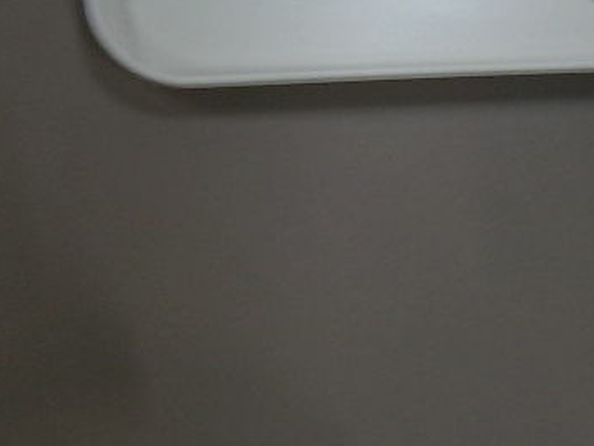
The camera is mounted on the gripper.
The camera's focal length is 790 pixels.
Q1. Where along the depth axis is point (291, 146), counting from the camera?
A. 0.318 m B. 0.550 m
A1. A

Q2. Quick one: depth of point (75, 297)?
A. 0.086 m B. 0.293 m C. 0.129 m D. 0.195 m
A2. B

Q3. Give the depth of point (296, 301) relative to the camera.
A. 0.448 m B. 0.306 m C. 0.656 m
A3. B

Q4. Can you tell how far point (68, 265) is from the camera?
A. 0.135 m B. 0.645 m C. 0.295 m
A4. C

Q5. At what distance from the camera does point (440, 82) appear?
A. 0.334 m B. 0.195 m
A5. A

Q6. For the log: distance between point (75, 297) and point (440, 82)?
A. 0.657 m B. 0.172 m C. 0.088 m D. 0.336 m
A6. B

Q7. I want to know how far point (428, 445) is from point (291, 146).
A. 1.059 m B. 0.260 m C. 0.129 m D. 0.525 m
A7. C

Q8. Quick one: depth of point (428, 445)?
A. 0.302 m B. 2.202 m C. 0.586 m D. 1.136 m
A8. A

